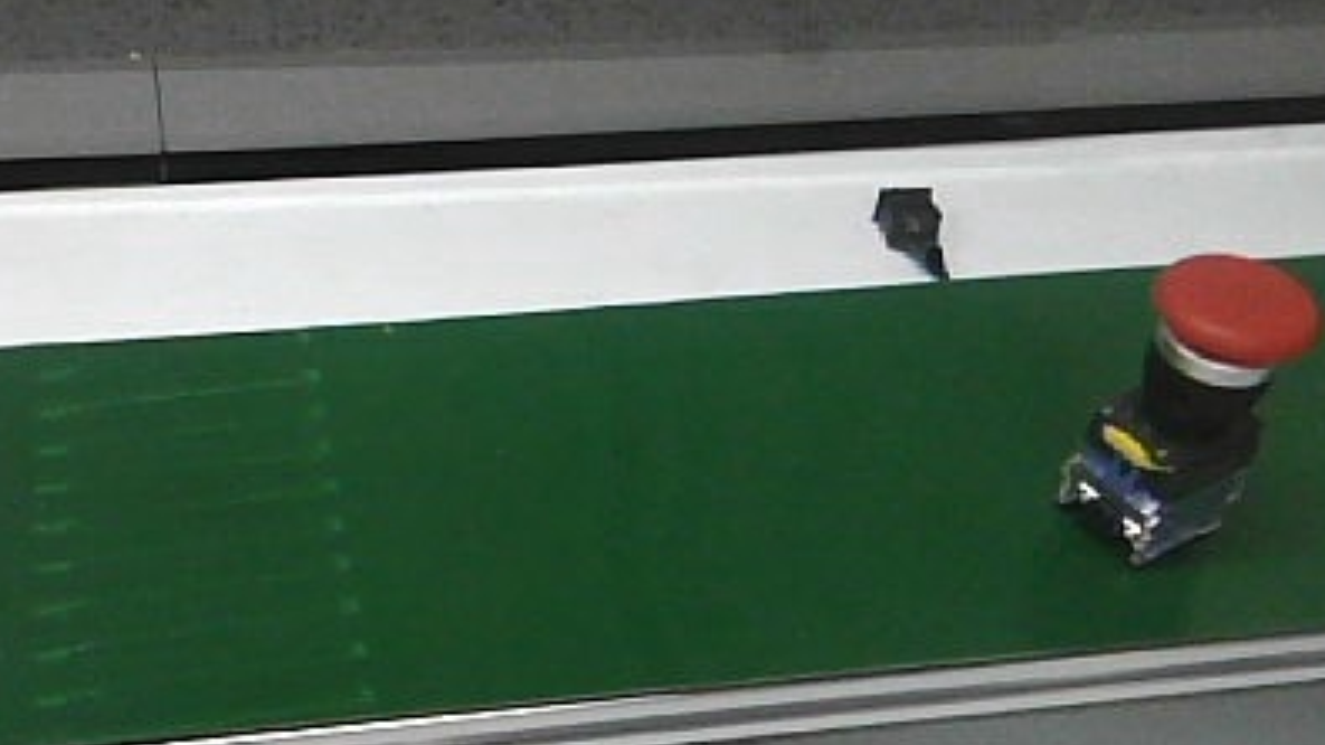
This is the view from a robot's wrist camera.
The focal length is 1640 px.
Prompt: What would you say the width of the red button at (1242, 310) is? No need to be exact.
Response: 4 cm

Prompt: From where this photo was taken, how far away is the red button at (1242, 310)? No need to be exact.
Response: 39 cm

